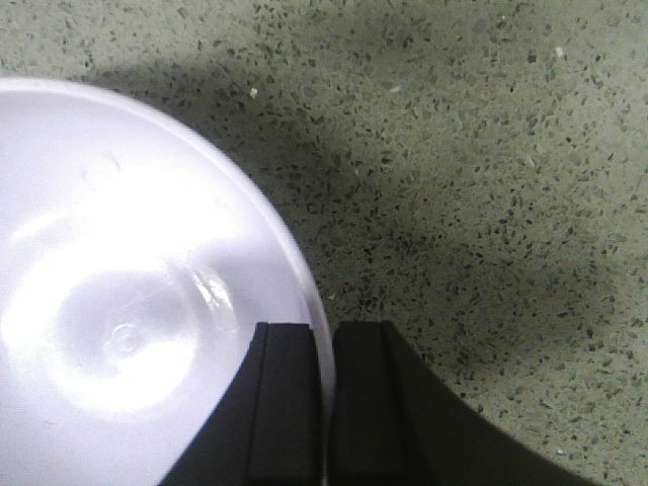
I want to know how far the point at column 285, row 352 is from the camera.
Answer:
9.6 centimetres.
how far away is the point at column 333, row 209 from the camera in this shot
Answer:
16.0 centimetres.
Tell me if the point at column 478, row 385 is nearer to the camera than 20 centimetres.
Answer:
Yep.
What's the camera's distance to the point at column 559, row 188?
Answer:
16.0 centimetres.
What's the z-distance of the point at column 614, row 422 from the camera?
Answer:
16.4 centimetres.
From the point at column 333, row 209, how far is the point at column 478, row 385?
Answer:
7.4 centimetres.
